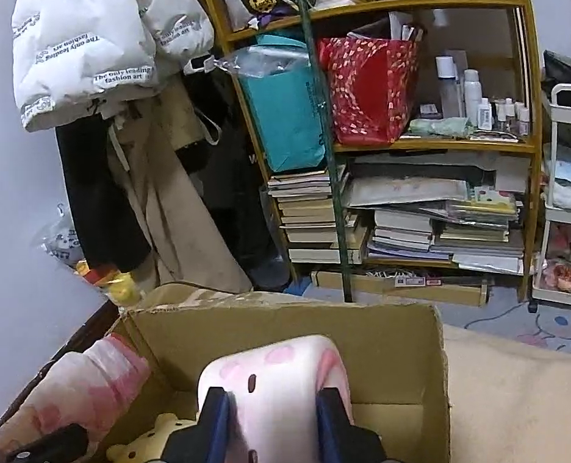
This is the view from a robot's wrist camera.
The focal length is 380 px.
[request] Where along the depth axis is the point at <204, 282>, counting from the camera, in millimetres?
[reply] 1085 mm
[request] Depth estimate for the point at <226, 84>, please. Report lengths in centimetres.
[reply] 103.0 cm
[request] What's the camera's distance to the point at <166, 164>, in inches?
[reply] 37.1 in
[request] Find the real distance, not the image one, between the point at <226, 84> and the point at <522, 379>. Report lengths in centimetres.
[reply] 101.4 cm
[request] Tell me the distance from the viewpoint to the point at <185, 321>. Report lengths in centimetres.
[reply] 27.9 cm
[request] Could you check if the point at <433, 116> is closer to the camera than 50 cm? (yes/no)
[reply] No
